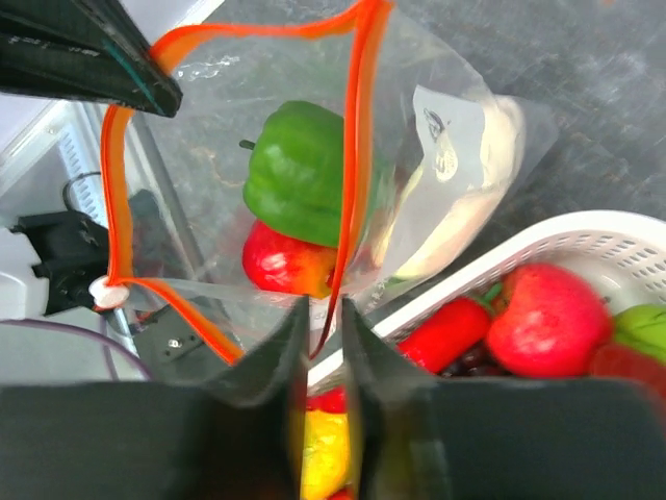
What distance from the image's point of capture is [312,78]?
411 millimetres

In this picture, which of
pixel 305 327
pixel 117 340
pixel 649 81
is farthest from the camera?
pixel 117 340

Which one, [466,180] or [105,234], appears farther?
[105,234]

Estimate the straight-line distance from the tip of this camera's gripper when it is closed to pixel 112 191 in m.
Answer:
0.135

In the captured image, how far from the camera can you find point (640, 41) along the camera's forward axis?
304 mm

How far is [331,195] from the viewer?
23.3 centimetres

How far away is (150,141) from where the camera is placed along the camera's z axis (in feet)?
1.628

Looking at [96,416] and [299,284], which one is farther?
[299,284]

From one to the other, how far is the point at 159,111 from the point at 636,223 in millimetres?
262

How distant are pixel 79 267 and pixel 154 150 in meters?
0.205

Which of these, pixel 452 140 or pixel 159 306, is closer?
pixel 452 140

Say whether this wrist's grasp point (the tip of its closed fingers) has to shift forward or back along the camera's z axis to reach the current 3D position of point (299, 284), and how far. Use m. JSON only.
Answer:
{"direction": "forward", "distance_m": 0.125}

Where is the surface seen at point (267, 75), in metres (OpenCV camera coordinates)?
(-0.067, -0.187, 0.433)

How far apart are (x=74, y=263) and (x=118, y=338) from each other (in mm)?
196

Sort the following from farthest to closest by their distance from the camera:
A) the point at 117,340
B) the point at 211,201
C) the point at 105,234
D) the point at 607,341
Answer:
the point at 117,340 > the point at 211,201 > the point at 105,234 > the point at 607,341

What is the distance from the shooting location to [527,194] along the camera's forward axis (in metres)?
0.329

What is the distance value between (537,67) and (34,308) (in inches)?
18.07

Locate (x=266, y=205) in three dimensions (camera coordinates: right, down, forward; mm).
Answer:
(-37, -26, 237)

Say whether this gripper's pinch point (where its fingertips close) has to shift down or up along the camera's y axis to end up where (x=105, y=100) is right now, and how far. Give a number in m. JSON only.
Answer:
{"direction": "up", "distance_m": 0.090}

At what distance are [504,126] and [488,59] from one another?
16.8 centimetres

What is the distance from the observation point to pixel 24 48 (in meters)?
0.161

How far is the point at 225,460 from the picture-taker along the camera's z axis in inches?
1.67

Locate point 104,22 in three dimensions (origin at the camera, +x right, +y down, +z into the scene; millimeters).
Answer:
(-89, -90, 158)

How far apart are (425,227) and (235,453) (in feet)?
0.663

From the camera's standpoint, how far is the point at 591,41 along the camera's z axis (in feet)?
1.039

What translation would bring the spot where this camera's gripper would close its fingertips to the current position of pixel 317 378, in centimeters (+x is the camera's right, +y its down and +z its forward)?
(-0.8, 7.3, 14.9)

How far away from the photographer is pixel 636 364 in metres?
0.230
